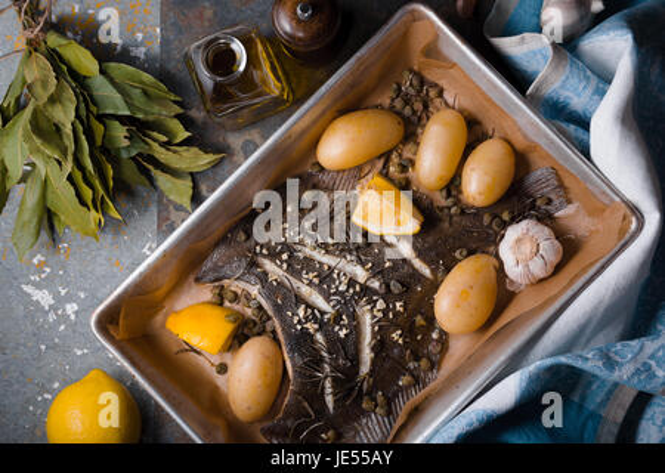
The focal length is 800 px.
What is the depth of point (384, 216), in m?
0.583
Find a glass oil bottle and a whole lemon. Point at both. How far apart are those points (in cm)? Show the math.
Glass oil bottle: pixel (238, 76), depth ≈ 58.5 cm
Whole lemon: pixel (93, 413), depth ≈ 58.6 cm
Gap across the image ≈ 26.8 cm
Depth gap = 58.6 - 58.5 = 0.1 cm
Total distance = sqrt(gap across the image^2 + depth gap^2) = sqrt(26.8^2 + 0.1^2) = 26.8 cm
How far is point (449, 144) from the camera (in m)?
0.580
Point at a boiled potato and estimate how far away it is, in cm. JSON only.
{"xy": [254, 379], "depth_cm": 58.4}
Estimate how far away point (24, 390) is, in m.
0.642
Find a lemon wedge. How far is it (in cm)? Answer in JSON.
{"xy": [206, 325], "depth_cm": 59.2}
